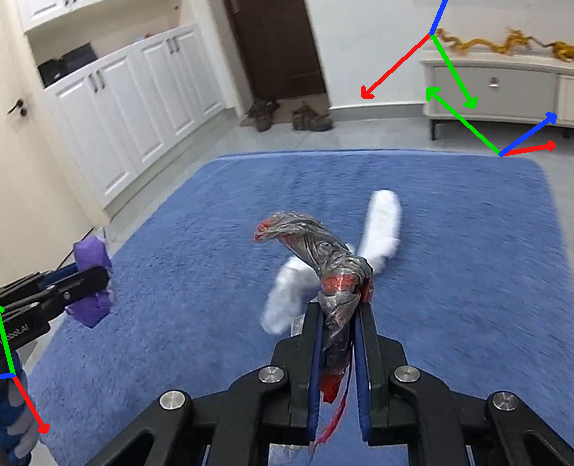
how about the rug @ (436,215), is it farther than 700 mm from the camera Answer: Nope
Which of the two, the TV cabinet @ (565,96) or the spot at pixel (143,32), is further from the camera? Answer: The spot at pixel (143,32) lies farther out.
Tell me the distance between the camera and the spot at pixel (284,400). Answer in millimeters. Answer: It's about 70 mm away.
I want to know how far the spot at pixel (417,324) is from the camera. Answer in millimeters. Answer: Maybe 240 mm.
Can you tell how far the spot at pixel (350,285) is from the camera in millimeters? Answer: I'd estimate 112 mm.
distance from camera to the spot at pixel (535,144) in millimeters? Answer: It's roughly 1114 mm from the lens.
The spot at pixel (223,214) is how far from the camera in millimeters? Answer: I'd say 466 mm.
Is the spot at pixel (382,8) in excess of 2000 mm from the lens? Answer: Nope
